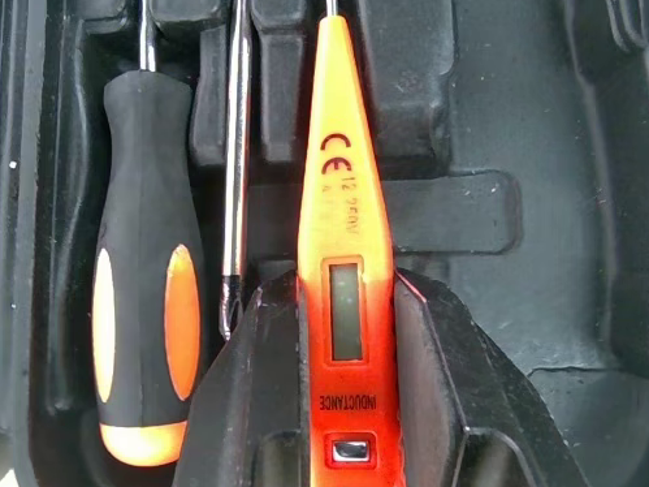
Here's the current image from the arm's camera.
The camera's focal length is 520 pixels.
Question: If you measured straight from point <264, 315> to point <12, 251> with a ruler, what would you get?
Answer: around 0.06 meters

Question: does the slim all-orange screwdriver located at <344, 272> sit closer to the lens than point <70, 61> does
Yes or no?
Answer: yes

Question: camera to point <264, 315> distance pls
Answer: around 0.08 meters

Question: Looking at this photo, what's the depth of point <119, 425>?
Answer: around 0.10 meters

Question: How far back from the lens is point <364, 47>?
Answer: around 0.11 meters

Question: how far away is point <78, 328> from the camera in this shot
Answer: around 0.11 meters

